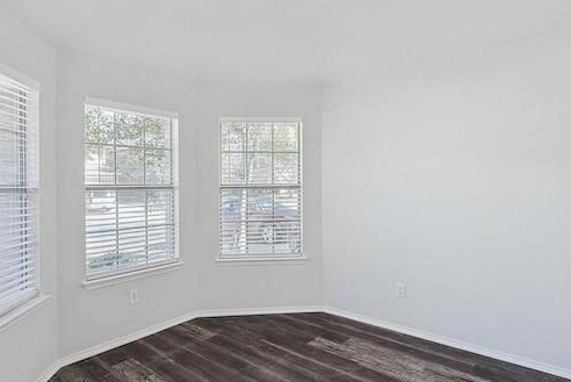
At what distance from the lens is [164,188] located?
3392 mm

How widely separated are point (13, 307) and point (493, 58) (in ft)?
12.4

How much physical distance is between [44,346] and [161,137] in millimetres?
1920

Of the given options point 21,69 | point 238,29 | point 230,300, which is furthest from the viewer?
point 230,300

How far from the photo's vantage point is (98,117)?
2885mm

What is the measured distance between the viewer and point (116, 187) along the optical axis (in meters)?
3.02

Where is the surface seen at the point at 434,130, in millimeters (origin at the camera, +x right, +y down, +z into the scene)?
(1272, -522, 3233)

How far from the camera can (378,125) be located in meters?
3.55

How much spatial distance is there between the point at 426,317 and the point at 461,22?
2.41 meters

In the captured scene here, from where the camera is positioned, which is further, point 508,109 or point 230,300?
point 230,300

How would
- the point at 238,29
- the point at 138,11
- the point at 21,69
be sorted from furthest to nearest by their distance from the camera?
the point at 238,29 → the point at 138,11 → the point at 21,69

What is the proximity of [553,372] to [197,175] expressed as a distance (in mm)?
3266

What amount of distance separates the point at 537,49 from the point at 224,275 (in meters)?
3.27

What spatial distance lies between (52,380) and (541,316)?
3.52m

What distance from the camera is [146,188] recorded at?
3.25m

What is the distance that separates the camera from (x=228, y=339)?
3.22m

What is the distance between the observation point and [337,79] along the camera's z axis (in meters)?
3.70

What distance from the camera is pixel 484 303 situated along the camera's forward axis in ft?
9.93

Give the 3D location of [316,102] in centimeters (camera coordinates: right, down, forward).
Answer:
(32, -93, 387)

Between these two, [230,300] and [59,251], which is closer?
[59,251]

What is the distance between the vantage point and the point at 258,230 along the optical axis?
151 inches

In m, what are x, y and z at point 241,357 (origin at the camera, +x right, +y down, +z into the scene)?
(-0.36, 1.33, 2.92)

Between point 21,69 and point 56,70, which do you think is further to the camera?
point 56,70
